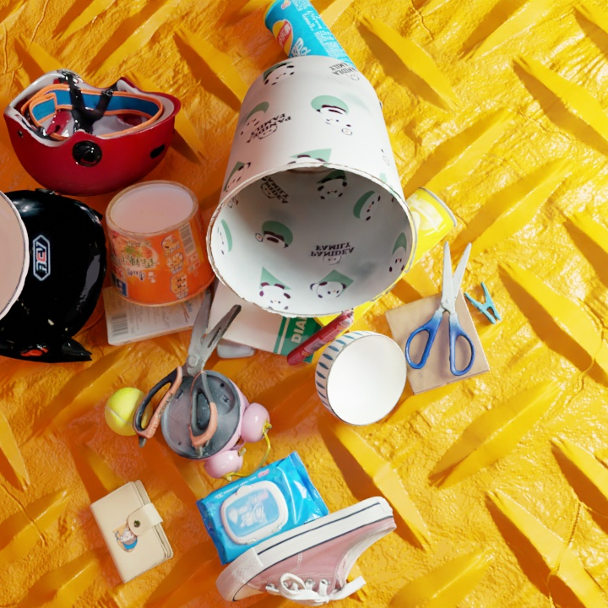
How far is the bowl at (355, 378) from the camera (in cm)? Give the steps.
Edge pixels: (359, 330), (359, 426)
Real size across the view ≈ 11.9 cm
Apparent size = 426 - 330 = 96 px
Focal length ≈ 770 px
Distance = focal length * real size / apparent size = 770 * 11.9 / 96 = 95.4 cm
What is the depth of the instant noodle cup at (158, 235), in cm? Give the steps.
Edge pixels: (158, 180), (158, 305)
Real size across the view ≈ 16.7 cm
Apparent size = 305 - 180 = 125 px
Distance = focal length * real size / apparent size = 770 * 16.7 / 125 = 102.9 cm
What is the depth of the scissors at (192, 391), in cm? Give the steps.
Edge pixels: (211, 294), (169, 448)
Real size across the view ≈ 20.6 cm
Apparent size = sqrt((211 - 169)^2 + (448 - 294)^2) = 160 px
Distance = focal length * real size / apparent size = 770 * 20.6 / 160 = 99.1 cm
